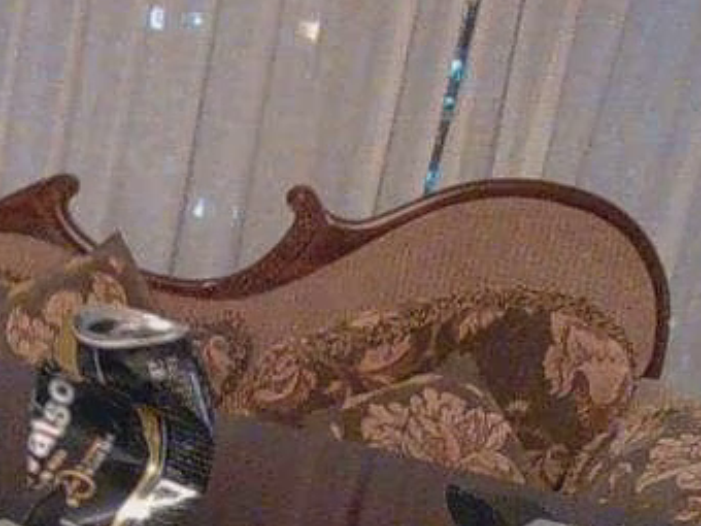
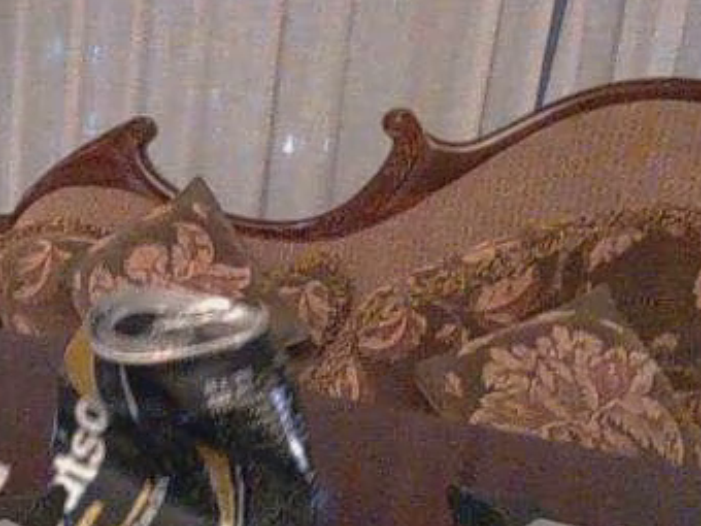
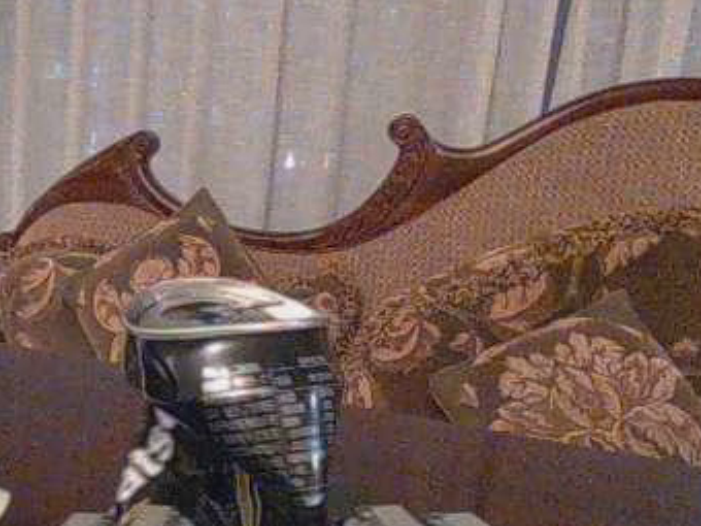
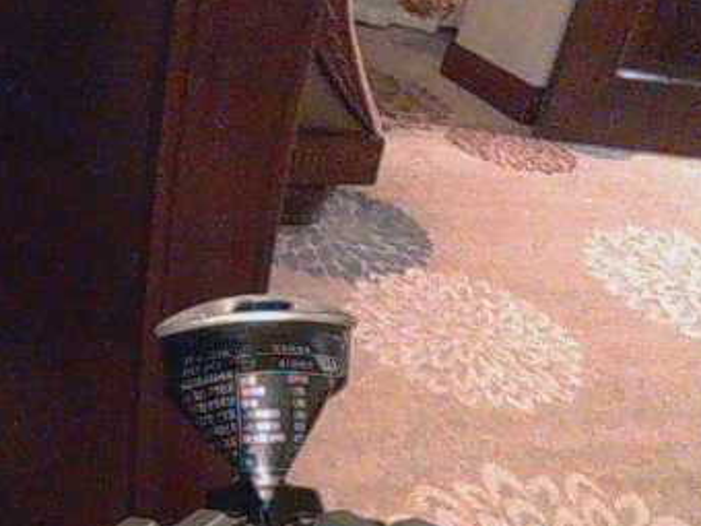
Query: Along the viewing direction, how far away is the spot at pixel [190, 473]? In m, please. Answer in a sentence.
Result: The camera sees the spot at pixel [190, 473] at a depth of 0.46 m.
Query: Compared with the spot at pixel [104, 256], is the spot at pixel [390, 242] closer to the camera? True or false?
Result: false
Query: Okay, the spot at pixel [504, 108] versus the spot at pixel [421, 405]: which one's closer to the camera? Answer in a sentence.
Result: For the spot at pixel [504, 108] versus the spot at pixel [421, 405], closer to the camera is the spot at pixel [421, 405].
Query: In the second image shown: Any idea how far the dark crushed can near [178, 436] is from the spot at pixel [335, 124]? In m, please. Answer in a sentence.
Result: As the crow flies, the dark crushed can near [178, 436] to the spot at pixel [335, 124] is 2.15 m.
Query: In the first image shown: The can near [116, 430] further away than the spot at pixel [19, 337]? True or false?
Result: false
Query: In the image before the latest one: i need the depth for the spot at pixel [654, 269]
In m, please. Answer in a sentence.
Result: The distance from the camera to the spot at pixel [654, 269] comes out to 1.37 m.
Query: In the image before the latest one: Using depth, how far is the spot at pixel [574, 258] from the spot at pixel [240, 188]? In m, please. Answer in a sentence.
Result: The spot at pixel [574, 258] and the spot at pixel [240, 188] sit about 1.19 m from each other.
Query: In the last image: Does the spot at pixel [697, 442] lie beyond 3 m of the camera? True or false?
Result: false
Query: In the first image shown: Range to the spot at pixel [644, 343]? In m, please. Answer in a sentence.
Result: From the lens, the spot at pixel [644, 343] is about 1.80 m away.
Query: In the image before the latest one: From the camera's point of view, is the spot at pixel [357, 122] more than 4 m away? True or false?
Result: false
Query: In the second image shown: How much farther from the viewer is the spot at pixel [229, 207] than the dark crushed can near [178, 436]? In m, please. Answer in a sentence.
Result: The distance from the camera to the spot at pixel [229, 207] exceeds that to the dark crushed can near [178, 436] by 2.17 m.
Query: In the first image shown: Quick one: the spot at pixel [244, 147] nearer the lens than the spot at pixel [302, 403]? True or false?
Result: false
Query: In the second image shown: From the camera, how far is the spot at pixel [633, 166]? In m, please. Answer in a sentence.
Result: The image puts the spot at pixel [633, 166] at a depth of 1.59 m.
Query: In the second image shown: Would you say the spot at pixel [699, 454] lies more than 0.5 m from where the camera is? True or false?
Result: true
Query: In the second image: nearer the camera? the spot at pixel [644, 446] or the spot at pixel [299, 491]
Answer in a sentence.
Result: From the camera's viewpoint, the closer of the spot at pixel [644, 446] and the spot at pixel [299, 491] is the spot at pixel [299, 491].
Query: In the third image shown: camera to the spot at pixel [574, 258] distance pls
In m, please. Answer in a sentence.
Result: From where the picture was taken, the spot at pixel [574, 258] is about 1.41 m away.
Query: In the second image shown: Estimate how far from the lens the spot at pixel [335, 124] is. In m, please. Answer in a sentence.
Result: The distance from the camera to the spot at pixel [335, 124] is 2.32 m.
